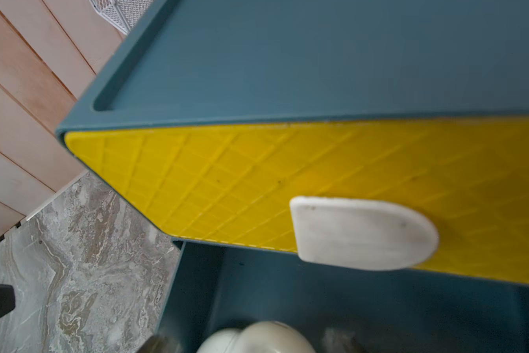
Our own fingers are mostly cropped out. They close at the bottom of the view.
from the fingertips, is the yellow drawer @ (258, 178) under 10 centimetres away
Write 1 for yes and 0 for no.
1
